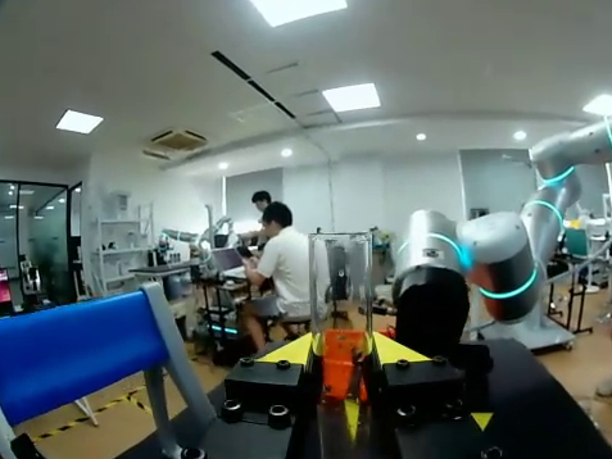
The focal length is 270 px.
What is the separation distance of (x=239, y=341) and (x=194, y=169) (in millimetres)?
4075

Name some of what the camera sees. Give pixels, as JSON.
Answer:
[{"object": "tube", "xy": [341, 277]}]

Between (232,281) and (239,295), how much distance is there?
99.2 cm

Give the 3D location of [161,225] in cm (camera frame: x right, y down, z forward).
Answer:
(-287.0, -9.7, 483.7)

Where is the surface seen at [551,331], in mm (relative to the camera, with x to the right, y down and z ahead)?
(2025, 872, 1471)

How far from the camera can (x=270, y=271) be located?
1.91m

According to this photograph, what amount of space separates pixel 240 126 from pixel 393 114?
217.4 centimetres

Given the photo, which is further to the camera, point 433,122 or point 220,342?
point 433,122

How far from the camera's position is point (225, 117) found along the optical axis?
3.29m

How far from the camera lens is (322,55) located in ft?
6.96

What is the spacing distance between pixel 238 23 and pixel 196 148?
2903 mm

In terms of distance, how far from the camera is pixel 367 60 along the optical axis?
2.18 m

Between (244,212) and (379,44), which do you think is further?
(244,212)

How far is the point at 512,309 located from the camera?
1.007ft

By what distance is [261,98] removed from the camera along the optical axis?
2.89 m

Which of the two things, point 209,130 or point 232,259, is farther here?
point 209,130

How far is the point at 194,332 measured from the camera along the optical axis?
8.742ft

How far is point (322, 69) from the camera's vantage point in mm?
2364
